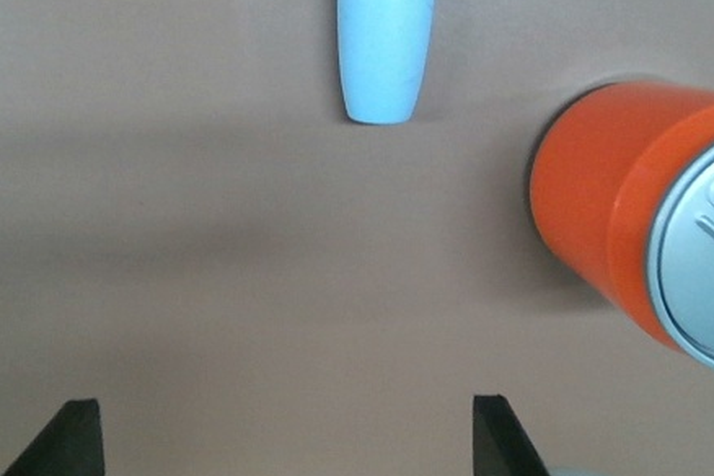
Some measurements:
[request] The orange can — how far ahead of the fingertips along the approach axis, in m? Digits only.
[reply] 0.208
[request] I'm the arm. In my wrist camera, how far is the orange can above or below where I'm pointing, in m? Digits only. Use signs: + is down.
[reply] -0.020
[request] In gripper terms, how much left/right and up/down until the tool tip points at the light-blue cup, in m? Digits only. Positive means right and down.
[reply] (0.053, -0.140)
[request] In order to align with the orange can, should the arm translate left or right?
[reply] right
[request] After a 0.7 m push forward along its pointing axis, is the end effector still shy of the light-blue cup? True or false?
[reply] false
